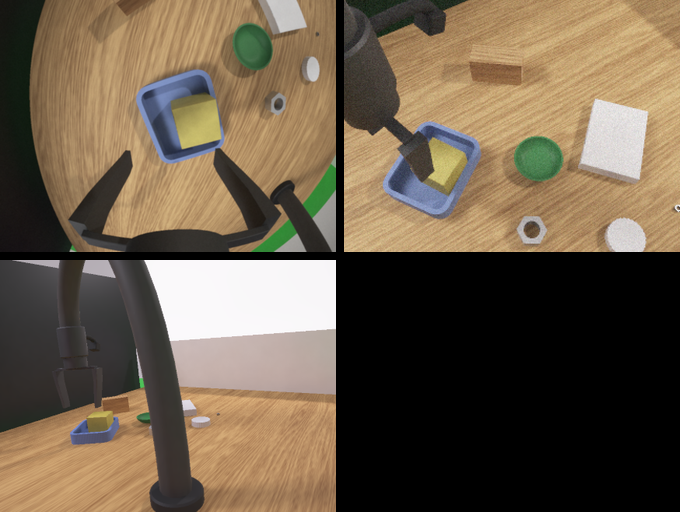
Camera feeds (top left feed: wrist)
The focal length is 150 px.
Estimate how far from the lens the bowl at column 252, row 46 is. Report lengths in cm. A rough figure will do.
20
What's the depth to the nut at column 279, row 103? Report lengths in cm. A rough figure will do.
23
For the cube at column 196, row 120 and the tray at column 162, row 117, which is farther from the camera?
tray
distance from camera to the cap at column 310, row 68? Report lengths in cm. A rough figure will do.
20
Report the depth value at the spot at column 59, row 28. Report lengths in cm. A rough figure will do.
18
Depth to the spot at column 59, row 101, please. Report lengths in cm. A rough figure will do.
24
distance the cap at column 310, row 68 and the bowl at column 252, row 46
Report lengths in cm. A rough figure will do.
16
Estimate the distance that separates the tray at column 162, row 117 and the nut at column 279, row 103. Report lengths in cm. A rough figure will do.
23
